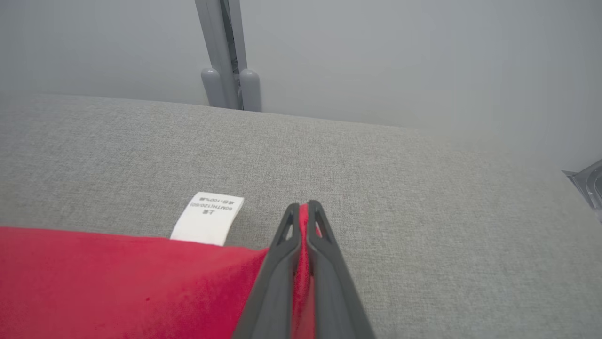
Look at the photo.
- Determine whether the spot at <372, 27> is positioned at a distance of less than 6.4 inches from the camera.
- Nope
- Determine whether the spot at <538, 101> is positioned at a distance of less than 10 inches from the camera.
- Nope
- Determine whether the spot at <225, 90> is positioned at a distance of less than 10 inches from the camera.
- Nope
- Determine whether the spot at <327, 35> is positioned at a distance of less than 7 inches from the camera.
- Nope
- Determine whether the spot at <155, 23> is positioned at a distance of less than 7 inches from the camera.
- Nope
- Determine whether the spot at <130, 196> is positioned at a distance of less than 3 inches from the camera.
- Nope
